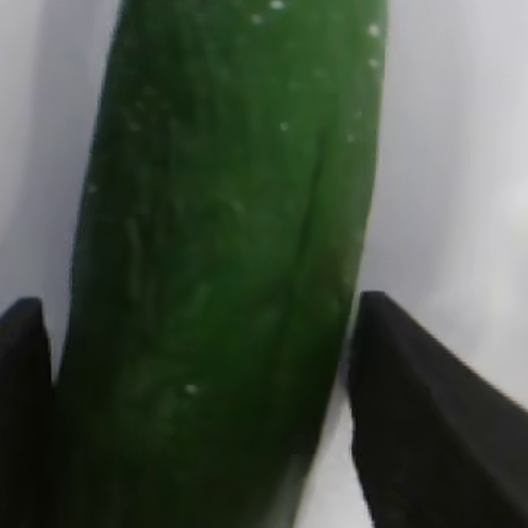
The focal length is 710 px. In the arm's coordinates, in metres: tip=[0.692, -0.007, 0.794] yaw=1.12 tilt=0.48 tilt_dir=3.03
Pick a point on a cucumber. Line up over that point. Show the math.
Cucumber: pixel (230, 185)
Where the gripper would land: (195, 346)
Offset right in the picture ≈ 0.009 m
Offset up in the picture ≈ 0.027 m
Picture right, in the arm's axes = (cos(yaw), sin(yaw)) = (cos(1.12), sin(1.12)) = (0.436, 0.900)
Picture up, in the arm's axes = (-sin(yaw), cos(yaw)) = (-0.900, 0.436)
Move = offset right · picture right + offset up · picture up = 0.009 · (0.436, 0.900) + 0.027 · (-0.900, 0.436) = (-0.020, 0.020) m
Target = tip + move = (0.692, -0.007) + (-0.020, 0.020) = (0.672, 0.013) m
Length of the move = √((-0.020)² + 0.020²) = 0.028 m
Already lined up (within 0.02 m)? 0.028 ≥ 0.02, so no
